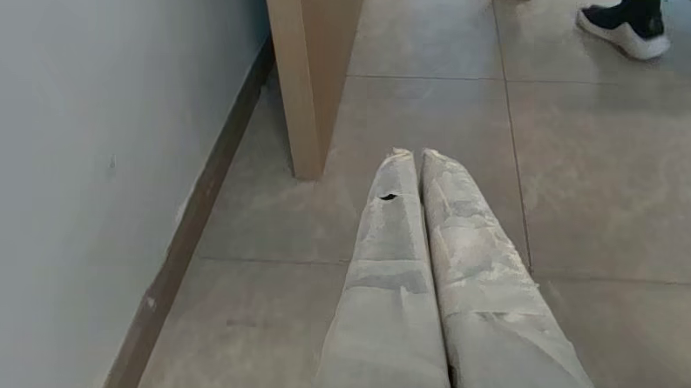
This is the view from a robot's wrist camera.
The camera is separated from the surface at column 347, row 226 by 41.6 inches.
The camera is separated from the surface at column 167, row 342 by 35.2 inches.
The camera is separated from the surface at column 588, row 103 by 51.6 inches.
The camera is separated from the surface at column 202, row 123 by 42.5 inches.
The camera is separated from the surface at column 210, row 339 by 35.3 inches.
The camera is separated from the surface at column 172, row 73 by 37.2 inches.
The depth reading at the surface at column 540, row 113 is 50.8 inches.
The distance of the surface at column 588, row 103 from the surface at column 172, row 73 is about 36.5 inches.
